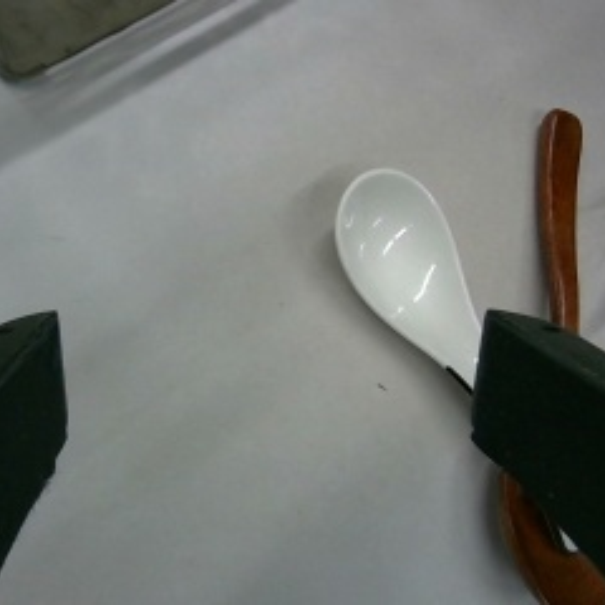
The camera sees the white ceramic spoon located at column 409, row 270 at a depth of 18.1 cm.
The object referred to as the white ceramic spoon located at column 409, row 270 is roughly 6.4 cm long.
